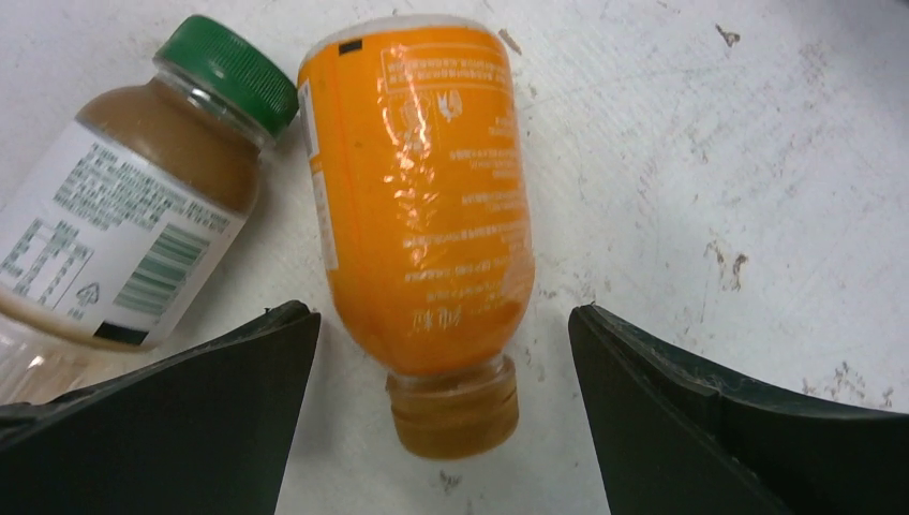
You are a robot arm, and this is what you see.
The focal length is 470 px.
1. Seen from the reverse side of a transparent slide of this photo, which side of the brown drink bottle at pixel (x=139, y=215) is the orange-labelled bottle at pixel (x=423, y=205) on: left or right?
Left
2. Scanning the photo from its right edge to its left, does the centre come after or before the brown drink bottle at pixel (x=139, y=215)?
Before
